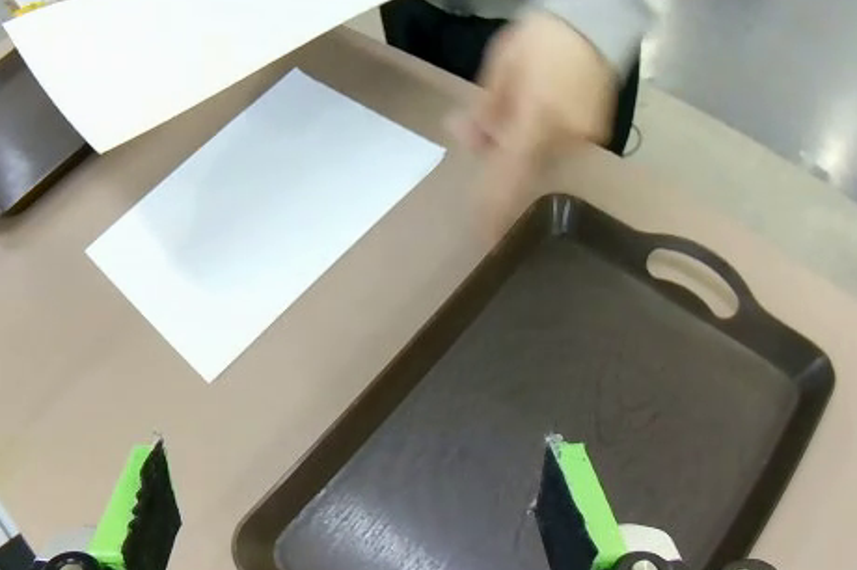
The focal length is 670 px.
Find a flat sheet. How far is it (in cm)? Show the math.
Position in the image: (267, 213)
Opposite edges: (145, 319), (366, 107)
Span in the image = √((366 − 145)² + (319 − 107)²) = 306 px
True span ≈ 29.9 cm
Depth = focal length × true span ÷ span in the image = 670 × 29.9 ÷ 306 = 65.5 cm
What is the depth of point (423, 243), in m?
0.57
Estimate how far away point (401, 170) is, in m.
0.62
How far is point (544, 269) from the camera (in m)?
0.53
